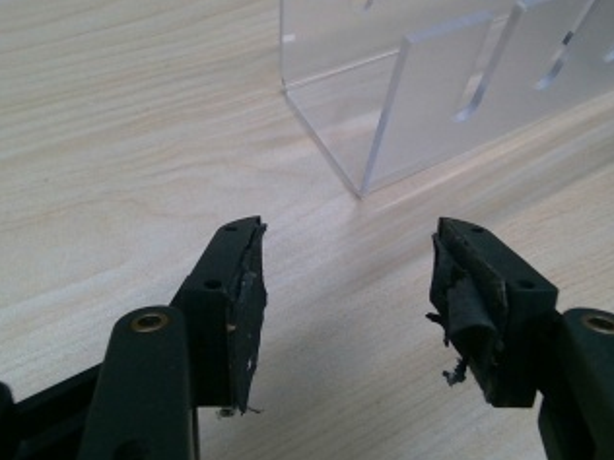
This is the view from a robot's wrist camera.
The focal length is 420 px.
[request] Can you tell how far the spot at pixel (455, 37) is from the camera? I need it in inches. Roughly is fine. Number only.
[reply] 4
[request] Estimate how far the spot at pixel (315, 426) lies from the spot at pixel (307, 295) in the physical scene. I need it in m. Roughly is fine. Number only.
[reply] 0.04
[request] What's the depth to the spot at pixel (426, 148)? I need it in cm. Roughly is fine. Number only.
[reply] 15
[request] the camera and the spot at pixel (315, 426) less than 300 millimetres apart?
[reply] Yep
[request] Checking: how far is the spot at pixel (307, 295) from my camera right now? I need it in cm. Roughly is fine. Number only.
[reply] 14
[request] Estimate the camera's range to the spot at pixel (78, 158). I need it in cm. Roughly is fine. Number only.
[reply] 17
